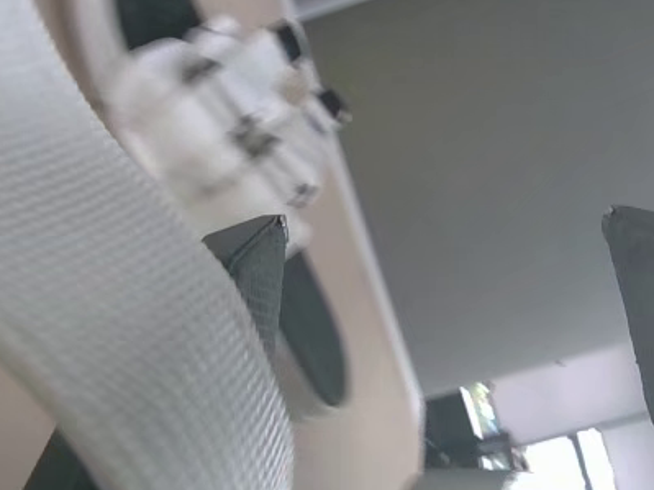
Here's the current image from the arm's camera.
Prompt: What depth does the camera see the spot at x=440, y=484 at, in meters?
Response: 0.259 meters

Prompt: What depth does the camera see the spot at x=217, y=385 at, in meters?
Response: 0.072 meters

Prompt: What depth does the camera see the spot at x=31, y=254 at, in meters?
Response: 0.073 meters

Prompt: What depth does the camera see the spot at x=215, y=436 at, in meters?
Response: 0.071 meters

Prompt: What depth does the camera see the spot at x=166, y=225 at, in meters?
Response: 0.081 meters

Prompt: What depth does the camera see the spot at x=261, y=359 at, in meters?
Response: 0.079 meters

